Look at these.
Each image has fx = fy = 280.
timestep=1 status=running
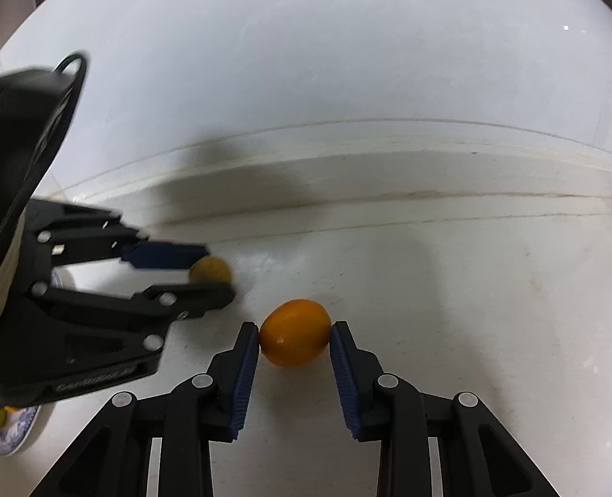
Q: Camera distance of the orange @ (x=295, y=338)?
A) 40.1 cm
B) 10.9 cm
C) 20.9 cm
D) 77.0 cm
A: B
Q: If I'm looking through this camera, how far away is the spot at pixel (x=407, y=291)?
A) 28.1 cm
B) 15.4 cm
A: B
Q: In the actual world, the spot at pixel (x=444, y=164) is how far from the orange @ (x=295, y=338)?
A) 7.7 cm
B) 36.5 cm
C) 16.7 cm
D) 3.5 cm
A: C
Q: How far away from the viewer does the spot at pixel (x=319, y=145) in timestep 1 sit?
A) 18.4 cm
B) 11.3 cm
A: A
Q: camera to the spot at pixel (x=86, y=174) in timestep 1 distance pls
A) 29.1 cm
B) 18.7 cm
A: B
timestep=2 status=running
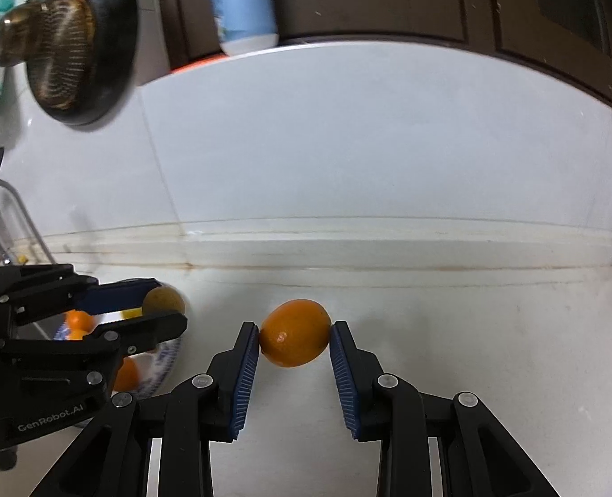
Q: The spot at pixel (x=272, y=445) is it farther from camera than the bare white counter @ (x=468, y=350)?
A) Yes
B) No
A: B
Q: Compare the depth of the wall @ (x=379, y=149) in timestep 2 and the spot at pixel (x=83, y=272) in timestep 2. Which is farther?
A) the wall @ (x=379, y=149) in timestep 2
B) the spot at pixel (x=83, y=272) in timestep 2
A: B
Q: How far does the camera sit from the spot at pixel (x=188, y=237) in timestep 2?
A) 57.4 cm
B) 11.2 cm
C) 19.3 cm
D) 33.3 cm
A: D
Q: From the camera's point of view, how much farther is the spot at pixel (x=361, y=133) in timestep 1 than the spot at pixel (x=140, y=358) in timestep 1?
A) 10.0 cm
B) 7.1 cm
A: A
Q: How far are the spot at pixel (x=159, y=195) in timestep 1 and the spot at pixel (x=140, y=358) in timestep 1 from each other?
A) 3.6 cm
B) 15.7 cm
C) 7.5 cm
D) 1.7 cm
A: B
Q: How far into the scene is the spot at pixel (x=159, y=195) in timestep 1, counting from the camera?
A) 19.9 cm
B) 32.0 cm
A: A
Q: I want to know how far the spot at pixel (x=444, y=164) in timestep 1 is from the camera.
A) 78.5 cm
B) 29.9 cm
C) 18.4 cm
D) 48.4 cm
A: C
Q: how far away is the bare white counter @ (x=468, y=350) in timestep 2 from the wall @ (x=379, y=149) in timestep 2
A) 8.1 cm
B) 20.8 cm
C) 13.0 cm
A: B
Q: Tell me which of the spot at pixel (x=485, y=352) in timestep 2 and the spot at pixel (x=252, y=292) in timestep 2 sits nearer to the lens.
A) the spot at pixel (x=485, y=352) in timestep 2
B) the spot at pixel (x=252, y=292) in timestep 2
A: A
